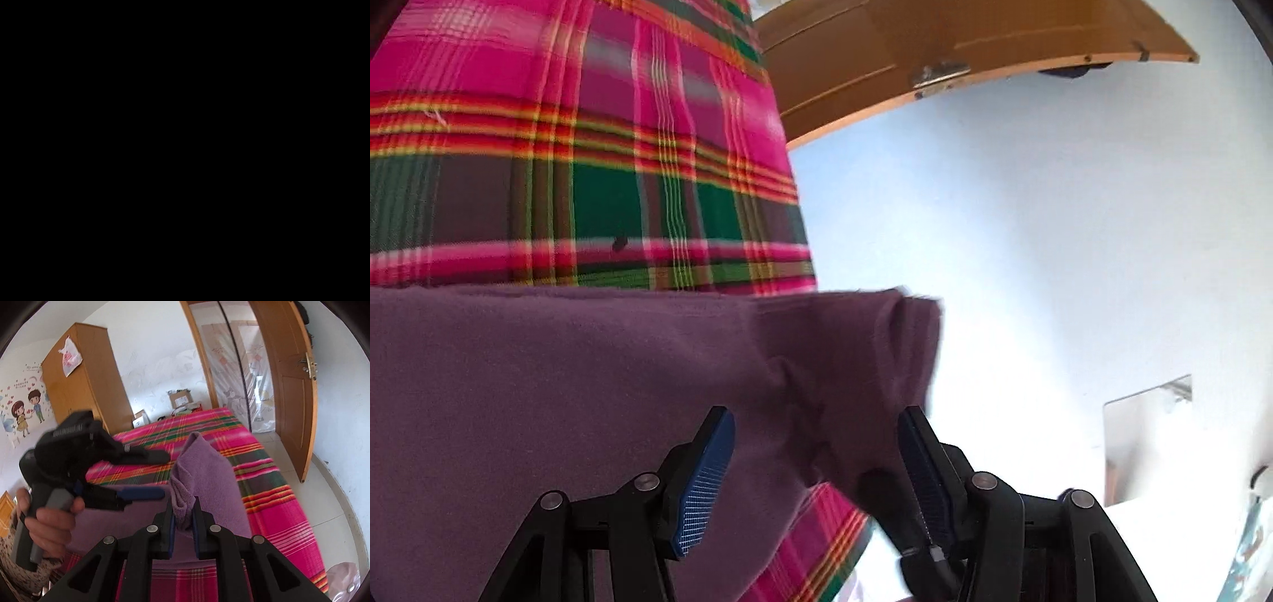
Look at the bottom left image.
farther from camera (the surface at (271, 454) vs the plaid bed at (278, 498)) - The surface at (271, 454).
spatial distance the plaid bed at (278, 498) to the surface at (185, 355) - 155 cm.
the surface at (300, 425) distance to camera - 86 cm.
